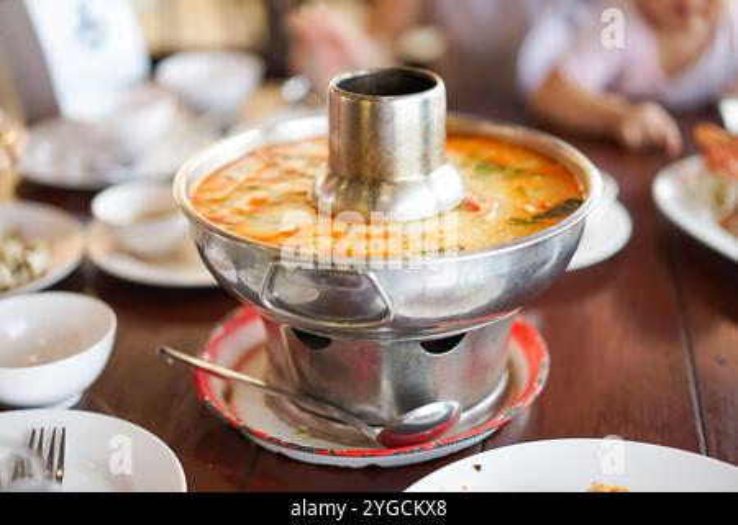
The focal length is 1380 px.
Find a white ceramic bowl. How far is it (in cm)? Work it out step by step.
Location: (123, 118)
Endpoints: (69, 118), (176, 114)
Size in the image = sqrt((176 - 69)^2 + (118 - 114)^2) = 107 px
Physical size: about 9.6 cm
Distance = focal length * physical size / size in the image = 1380 * 9.6 / 107 = 123.8 cm
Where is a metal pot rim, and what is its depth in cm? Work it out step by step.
Location: (453, 118)
Endpoints: (174, 191), (601, 181)
Size in the image = sqrt((601 - 174)^2 + (191 - 181)^2) = 427 px
Physical size: about 27.8 cm
Distance = focal length * physical size / size in the image = 1380 * 27.8 / 427 = 89.8 cm
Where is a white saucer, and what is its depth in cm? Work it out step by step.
Location: (330, 451)
Endpoints: (199, 396), (530, 402)
Size in the image = sqrt((530 - 199)^2 + (402 - 396)^2) = 331 px
Physical size: about 20.5 cm
Distance = focal length * physical size / size in the image = 1380 * 20.5 / 331 = 85.5 cm
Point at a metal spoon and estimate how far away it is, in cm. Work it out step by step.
Location: (387, 435)
Endpoints: (158, 353), (450, 429)
Size in the image = sqrt((450 - 158)^2 + (429 - 353)^2) = 302 px
Physical size: about 17.6 cm
Distance = focal length * physical size / size in the image = 1380 * 17.6 / 302 = 80.4 cm
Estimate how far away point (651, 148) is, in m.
1.26
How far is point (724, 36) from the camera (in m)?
1.40
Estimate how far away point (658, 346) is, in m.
0.92
